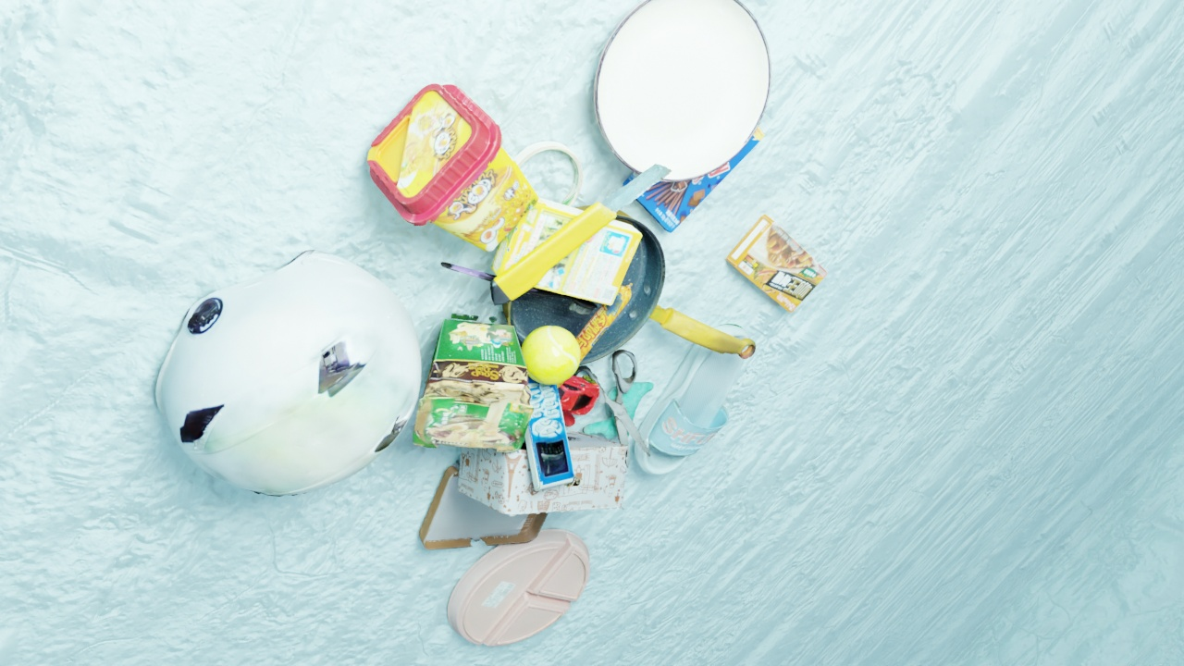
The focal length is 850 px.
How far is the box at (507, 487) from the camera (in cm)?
107.1
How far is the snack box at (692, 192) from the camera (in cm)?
95.0
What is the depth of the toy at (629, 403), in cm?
112.9
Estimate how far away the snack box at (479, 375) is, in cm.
91.1
